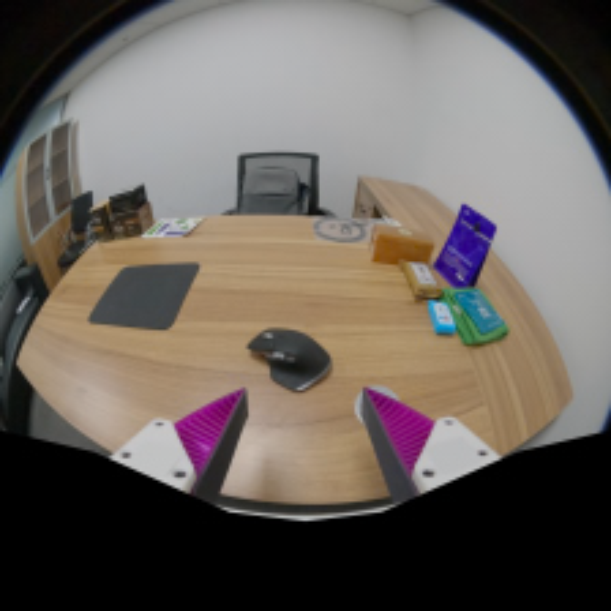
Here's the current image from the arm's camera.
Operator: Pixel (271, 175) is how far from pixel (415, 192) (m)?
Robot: about 0.830 m
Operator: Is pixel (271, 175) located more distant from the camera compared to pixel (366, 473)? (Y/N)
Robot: Y
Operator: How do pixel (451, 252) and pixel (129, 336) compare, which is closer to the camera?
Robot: pixel (129, 336)
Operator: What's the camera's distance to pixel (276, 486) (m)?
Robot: about 0.215 m
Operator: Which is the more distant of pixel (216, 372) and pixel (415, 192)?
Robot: pixel (415, 192)
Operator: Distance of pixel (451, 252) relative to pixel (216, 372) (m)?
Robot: about 0.581 m
